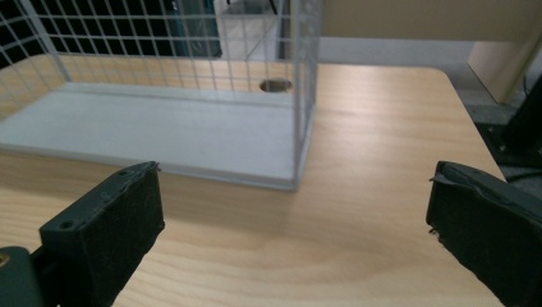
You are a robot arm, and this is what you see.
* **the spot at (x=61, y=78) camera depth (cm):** 48.0
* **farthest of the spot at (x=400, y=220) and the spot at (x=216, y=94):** spot at (x=216, y=94)
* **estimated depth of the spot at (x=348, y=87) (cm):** 38.9
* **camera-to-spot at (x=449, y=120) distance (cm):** 31.5
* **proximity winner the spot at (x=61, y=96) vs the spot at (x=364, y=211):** spot at (x=364, y=211)
